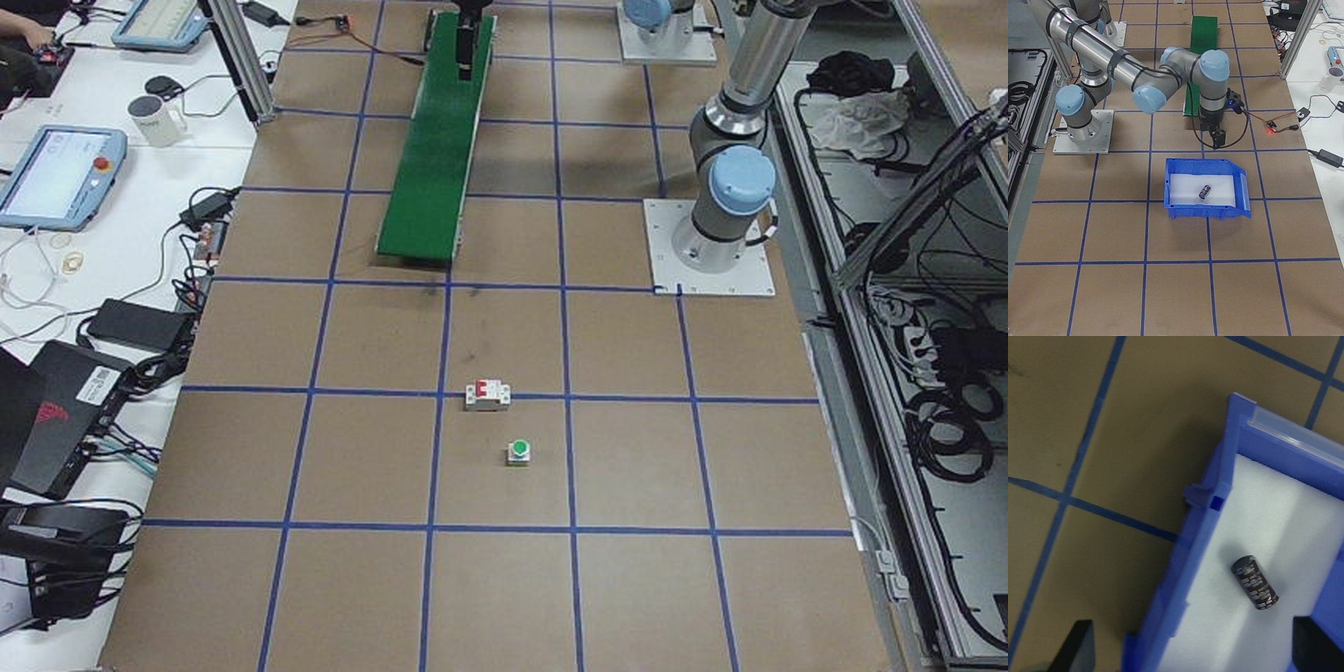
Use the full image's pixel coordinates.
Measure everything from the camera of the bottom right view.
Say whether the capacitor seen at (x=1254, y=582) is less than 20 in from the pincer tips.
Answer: Yes
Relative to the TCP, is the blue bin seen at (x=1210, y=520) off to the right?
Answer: Yes
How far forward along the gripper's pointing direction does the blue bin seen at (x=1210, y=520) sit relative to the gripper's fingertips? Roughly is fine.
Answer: 4 in from the fingertips.
